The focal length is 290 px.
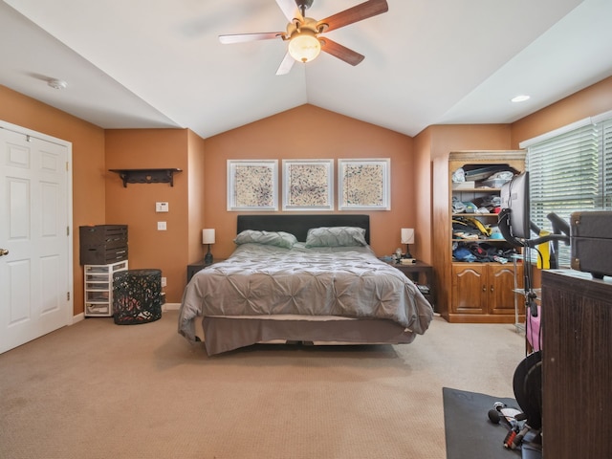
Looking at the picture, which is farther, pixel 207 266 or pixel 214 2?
pixel 207 266

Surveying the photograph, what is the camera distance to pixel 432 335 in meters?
3.04

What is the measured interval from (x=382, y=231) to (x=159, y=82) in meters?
3.40

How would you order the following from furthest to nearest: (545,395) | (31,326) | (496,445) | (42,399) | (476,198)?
(476,198), (31,326), (42,399), (496,445), (545,395)

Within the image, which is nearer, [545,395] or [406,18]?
[545,395]

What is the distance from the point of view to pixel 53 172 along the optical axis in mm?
3145

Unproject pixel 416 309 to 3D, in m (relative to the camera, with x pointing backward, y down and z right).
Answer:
(-2.46, 0.68, 0.94)

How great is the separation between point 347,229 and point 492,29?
262 centimetres

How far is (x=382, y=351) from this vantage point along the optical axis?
8.64 feet

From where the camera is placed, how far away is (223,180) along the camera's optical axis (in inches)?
177

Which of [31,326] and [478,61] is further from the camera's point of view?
[31,326]

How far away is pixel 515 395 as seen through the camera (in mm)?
1611

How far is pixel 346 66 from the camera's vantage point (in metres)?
3.04

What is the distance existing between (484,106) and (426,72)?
3.12ft

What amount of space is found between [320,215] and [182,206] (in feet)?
6.48

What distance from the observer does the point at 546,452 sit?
910 mm

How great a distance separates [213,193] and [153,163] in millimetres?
920

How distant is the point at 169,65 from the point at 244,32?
0.75 m

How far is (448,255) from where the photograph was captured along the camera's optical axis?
3.41 m

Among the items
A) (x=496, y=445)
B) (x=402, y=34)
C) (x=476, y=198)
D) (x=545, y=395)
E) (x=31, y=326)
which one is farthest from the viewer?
(x=476, y=198)

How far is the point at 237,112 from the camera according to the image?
3967 mm

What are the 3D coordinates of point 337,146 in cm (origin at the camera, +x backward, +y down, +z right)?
(-445, -128, 48)

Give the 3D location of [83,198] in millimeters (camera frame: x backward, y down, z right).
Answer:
(-3607, -390, -2792)
